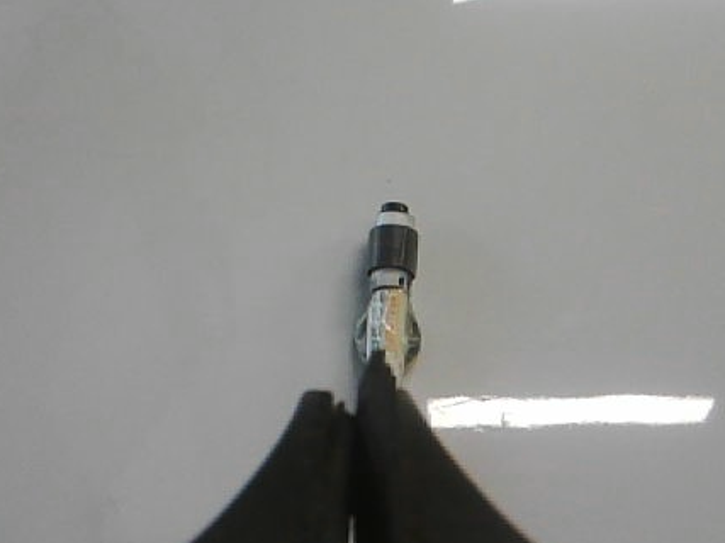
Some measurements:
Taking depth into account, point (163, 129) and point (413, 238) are 0.139 meters apart.
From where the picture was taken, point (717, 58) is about 0.420 meters away.
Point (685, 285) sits 0.392 meters from the camera.
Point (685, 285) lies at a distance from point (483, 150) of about 0.115 meters.
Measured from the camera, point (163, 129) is 0.416 meters away.
